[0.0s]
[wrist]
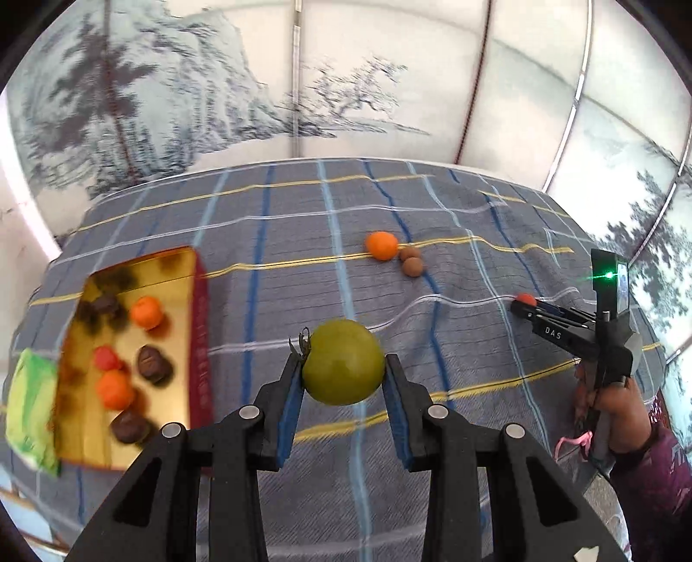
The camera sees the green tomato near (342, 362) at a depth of 9.6 centimetres.
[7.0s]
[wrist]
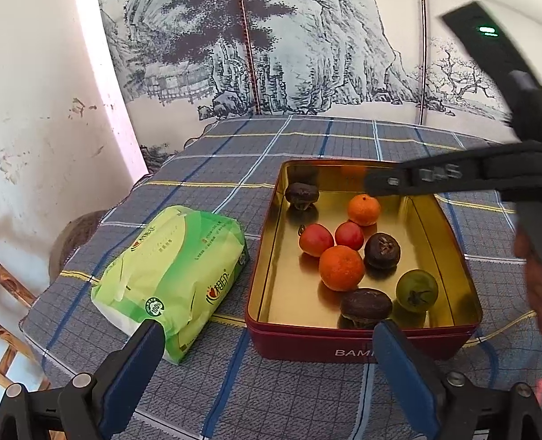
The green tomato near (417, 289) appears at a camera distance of 19.4 centimetres.
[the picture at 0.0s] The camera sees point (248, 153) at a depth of 61.8 centimetres.
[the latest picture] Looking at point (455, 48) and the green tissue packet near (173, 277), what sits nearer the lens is the green tissue packet near (173, 277).
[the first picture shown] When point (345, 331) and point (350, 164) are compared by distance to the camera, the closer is point (345, 331).
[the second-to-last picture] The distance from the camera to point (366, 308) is 28.8 centimetres.
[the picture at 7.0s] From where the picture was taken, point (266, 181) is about 41.2 centimetres away.
